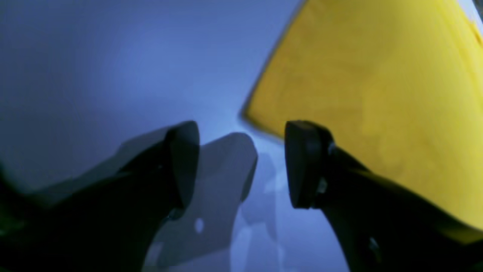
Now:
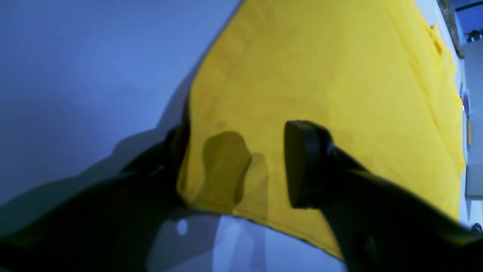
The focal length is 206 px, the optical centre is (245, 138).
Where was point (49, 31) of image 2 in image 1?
[196, 20]
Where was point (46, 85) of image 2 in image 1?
[196, 56]
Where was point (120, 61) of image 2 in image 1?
[236, 41]
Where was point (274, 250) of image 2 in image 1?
hidden
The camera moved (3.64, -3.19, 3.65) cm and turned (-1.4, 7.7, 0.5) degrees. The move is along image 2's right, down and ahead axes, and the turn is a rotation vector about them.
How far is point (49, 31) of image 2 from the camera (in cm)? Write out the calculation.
Match in image 1: (196, 20)
Lens distortion: small
Without the rotation = (196, 20) rotated by (1.4, -7.7, -0.5) degrees = (163, 8)
Shift in x = 163 - 49 = 114 px
Pixels from centre = 163 - 245 = -82 px
Depth = (focal length · move right - pixels from centre · move ahead) / shift = (206 · 3.64 - (-82) · 3.65) / 114 = (749.84 - (-299.3)) / 114 = 1049.14 / 114 = 9.2 cm
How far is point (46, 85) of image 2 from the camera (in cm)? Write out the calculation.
Match in image 1: (196, 56)
Lens distortion: small
Without the rotation = (196, 56) rotated by (1.4, -7.7, -0.5) degrees = (164, 47)
Shift in x = 164 - 46 = 118 px
Pixels from centre = 164 - 245 = -81 px
Depth = (focal length · move right - pixels from centre · move ahead) / shift = (206 · 3.64 - (-81) · 3.65) / 118 = (749.84 - (-295.65)) / 118 = 1045.49 / 118 = 8.9 cm
